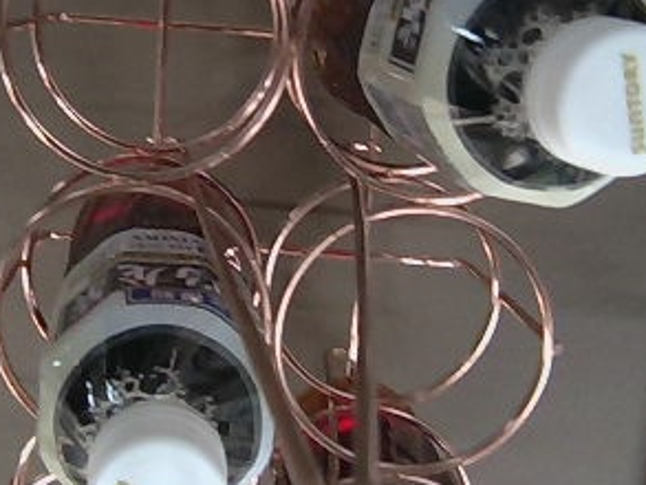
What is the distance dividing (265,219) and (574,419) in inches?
6.50

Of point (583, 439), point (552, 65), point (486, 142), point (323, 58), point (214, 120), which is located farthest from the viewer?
point (583, 439)

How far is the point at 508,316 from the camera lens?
1.528 feet

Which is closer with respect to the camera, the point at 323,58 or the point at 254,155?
the point at 323,58

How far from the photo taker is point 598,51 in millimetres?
217

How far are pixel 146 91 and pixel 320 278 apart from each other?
0.369ft

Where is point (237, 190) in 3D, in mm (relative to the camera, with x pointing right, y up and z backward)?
(-38, 23, -448)

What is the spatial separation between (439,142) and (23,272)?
9.72 inches

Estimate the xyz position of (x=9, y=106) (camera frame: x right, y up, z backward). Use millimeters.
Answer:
(-136, 59, -435)

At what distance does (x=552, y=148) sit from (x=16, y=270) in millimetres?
288

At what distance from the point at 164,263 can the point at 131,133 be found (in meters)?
0.150

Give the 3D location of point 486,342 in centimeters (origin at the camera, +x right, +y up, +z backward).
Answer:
(7.1, -4.4, -46.5)

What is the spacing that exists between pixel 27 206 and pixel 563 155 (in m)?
0.284

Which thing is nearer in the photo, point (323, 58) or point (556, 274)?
point (323, 58)

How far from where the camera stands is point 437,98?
257 millimetres

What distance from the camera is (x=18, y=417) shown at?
461mm

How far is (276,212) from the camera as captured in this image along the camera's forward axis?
0.450m

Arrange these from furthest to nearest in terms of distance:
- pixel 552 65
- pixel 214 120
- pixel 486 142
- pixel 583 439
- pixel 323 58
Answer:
1. pixel 583 439
2. pixel 214 120
3. pixel 323 58
4. pixel 486 142
5. pixel 552 65

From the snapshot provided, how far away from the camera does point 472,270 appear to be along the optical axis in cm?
46.0

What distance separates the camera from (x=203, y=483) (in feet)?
0.746

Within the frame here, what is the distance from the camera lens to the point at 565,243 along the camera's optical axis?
0.462m

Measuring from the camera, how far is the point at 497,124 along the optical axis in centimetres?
24.5

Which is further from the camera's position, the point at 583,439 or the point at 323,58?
the point at 583,439
